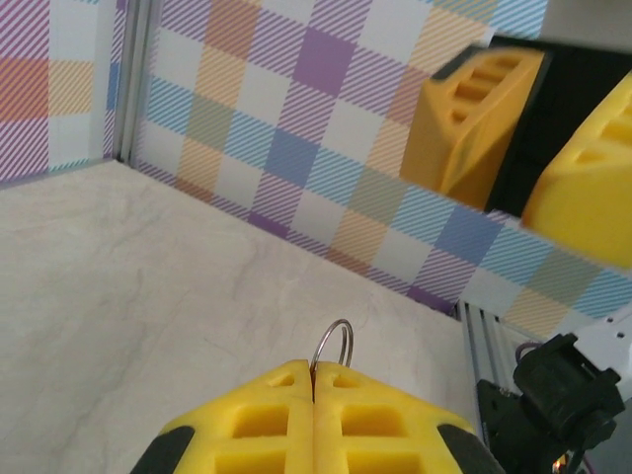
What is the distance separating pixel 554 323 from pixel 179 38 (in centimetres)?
86.2

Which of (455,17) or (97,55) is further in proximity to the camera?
(97,55)

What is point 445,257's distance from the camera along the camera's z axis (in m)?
0.713

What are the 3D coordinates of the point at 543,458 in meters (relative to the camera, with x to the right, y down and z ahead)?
(0.235, 0.222, 0.386)

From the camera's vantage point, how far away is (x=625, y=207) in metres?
0.087

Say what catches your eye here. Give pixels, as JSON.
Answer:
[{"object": "keyring", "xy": [335, 343]}]

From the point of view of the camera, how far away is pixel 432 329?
61.7 centimetres

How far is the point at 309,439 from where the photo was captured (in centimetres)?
6.0

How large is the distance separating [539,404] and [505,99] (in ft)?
1.230

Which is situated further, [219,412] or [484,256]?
[484,256]

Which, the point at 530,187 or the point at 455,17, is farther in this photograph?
the point at 455,17

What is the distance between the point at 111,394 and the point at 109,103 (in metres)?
0.585

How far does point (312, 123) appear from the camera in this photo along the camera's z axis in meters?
0.696

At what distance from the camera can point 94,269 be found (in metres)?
0.472

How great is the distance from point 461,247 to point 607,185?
648 millimetres

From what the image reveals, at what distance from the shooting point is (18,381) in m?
0.326

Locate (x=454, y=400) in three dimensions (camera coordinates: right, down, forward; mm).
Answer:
(184, 207, 492)

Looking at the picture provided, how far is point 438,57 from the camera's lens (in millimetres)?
604
